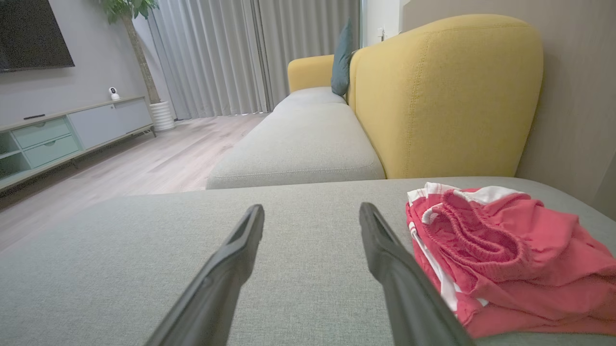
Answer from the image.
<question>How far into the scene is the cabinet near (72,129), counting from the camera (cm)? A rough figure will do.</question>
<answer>I'd say 195 centimeters.</answer>
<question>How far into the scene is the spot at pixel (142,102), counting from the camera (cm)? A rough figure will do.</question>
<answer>I'd say 274 centimeters.</answer>
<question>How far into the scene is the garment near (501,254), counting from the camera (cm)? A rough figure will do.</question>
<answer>I'd say 21 centimeters.</answer>
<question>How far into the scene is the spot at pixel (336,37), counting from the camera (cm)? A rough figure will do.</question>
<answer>I'd say 327 centimeters.</answer>
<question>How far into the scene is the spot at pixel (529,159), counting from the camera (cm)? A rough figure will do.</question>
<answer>I'd say 56 centimeters.</answer>
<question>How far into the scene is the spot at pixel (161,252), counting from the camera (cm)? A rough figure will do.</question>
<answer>I'd say 35 centimeters.</answer>
